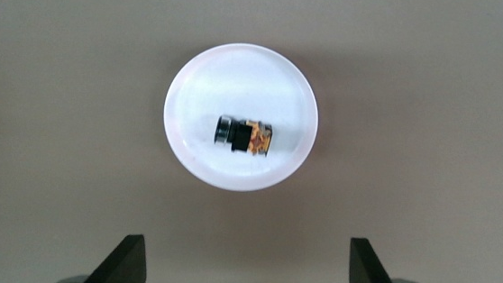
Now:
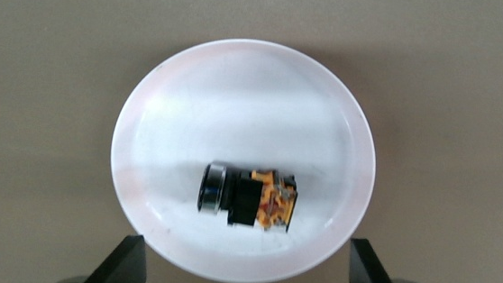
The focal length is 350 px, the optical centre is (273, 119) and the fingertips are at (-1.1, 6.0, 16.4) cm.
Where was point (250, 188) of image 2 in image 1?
[245, 129]
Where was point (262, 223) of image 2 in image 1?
[251, 150]
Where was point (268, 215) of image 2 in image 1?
[255, 146]
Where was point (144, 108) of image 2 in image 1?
[183, 82]
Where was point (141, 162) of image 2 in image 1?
[180, 114]
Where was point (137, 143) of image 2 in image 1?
[178, 103]
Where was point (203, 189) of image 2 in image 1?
[217, 130]
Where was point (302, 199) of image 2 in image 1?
[276, 139]
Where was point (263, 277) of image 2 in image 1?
[251, 185]
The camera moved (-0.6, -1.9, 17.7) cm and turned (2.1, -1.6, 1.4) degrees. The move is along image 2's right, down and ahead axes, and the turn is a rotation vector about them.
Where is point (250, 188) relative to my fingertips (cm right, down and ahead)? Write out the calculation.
In image 1: (245, 129)
Lens distortion: small
Corrected for the turn = (245, 129) rotated by (-2.1, 1.6, -1.4) degrees = (255, 142)
Shift in y = 142 - 188 = -46 px
Pixels from centre = 142 - 119 = 23 px
Depth = (focal length * move down - pixels from centre * move ahead) / shift = (350 * (-1.9) - 23 * 17.7) / (-46) = (-665 - 407.1) / (-46) = -1072.1 / (-46) = 23.3 cm
Right of the camera = (x - centre x) * depth / focal length = (250 - 273) * 23.3 / 350 = -1.5 cm
Down from the camera = (y - centre y) * depth / focal length = (188 - 119) * 23.3 / 350 = 4.6 cm
From the fingertips = (right, down, depth) - fingertips = (-1.5, 4.6, 23.3) - (-1.1, 6.0, 16.4) = (-0.4, -1.4, 6.9) cm
Would closing now pinch that exact spot? no
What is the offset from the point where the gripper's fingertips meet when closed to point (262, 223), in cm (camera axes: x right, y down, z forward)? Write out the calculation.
In image 1: (251, 150)
Lens distortion: small
Corrected for the turn = (251, 150) rotated by (-2.1, 1.6, -1.4) degrees = (262, 163)
Shift in y = 163 - 223 = -60 px
Pixels from centre = 163 - 119 = 44 px
Depth = (focal length * move down - pixels from centre * move ahead) / shift = (350 * (-1.9) - 44 * 17.7) / (-60) = (-665 - 778.8) / (-60) = -1443.8 / (-60) = 24.1 cm
Right of the camera = (x - centre x) * depth / focal length = (262 - 273) * 24.1 / 350 = -0.8 cm
Down from the camera = (y - centre y) * depth / focal length = (223 - 119) * 24.1 / 350 = 7.2 cm
From the fingertips = (right, down, depth) - fingertips = (-0.8, 7.2, 24.1) - (-1.1, 6.0, 16.4) = (0.3, 1.2, 7.7) cm
Would closing now pinch that exact spot? no
